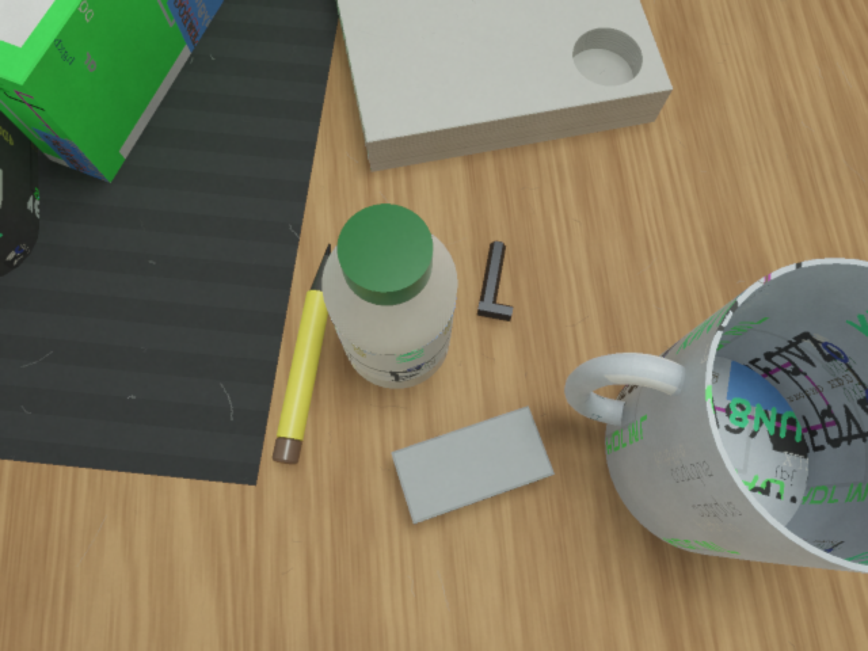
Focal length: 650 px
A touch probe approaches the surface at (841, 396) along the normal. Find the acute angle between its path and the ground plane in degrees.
1°
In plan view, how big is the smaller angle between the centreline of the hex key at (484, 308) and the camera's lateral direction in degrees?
79°
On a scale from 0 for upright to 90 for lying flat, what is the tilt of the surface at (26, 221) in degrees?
0°
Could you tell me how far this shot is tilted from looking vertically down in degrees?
17°
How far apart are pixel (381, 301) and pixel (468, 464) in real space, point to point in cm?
8.9 cm
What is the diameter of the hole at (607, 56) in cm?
3.4 cm
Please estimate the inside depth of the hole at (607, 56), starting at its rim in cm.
1.5 cm
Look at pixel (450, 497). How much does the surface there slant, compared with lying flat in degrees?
0°
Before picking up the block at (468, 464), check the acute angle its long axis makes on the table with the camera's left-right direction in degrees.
19°
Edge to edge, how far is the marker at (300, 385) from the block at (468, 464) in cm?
3.9 cm
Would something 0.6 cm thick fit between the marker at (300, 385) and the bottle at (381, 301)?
yes
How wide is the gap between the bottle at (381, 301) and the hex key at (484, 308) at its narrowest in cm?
1.3 cm
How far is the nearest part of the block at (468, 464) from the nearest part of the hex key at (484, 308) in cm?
4.2 cm
